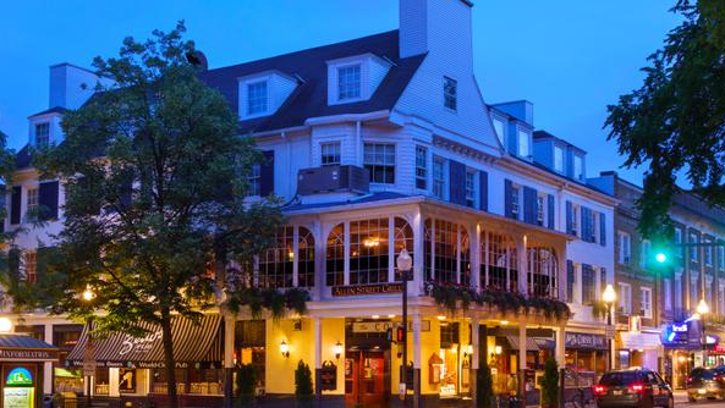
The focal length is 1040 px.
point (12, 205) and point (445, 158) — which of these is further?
point (12, 205)

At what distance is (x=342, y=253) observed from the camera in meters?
35.9

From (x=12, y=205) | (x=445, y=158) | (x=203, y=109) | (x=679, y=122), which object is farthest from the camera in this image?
(x=12, y=205)

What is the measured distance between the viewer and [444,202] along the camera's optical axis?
119 feet

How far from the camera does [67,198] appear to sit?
3458 cm

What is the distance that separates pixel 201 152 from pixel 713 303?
44.4m

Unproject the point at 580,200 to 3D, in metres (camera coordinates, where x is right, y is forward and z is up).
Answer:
(10.77, 51.33, 0.15)

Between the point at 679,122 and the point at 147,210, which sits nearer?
the point at 679,122

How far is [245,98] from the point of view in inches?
1671

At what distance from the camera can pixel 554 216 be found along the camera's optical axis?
48.7 meters

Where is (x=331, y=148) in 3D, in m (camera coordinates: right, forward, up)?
(-1.13, 38.21, 2.05)

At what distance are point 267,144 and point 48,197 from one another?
11.9 meters

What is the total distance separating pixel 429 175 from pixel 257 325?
8740 millimetres

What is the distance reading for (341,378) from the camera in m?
38.1

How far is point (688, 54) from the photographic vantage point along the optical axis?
21.6 meters

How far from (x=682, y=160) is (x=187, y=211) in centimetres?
1714

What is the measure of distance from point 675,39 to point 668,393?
2078 centimetres

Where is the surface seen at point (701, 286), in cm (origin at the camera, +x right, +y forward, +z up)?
(2118, 6491, -516)

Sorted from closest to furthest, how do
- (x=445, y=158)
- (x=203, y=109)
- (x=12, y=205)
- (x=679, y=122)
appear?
1. (x=679, y=122)
2. (x=203, y=109)
3. (x=445, y=158)
4. (x=12, y=205)

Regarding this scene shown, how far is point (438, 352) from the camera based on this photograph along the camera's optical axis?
3936cm

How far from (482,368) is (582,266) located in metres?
17.6

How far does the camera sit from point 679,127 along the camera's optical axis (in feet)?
72.0

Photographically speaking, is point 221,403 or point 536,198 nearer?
point 221,403
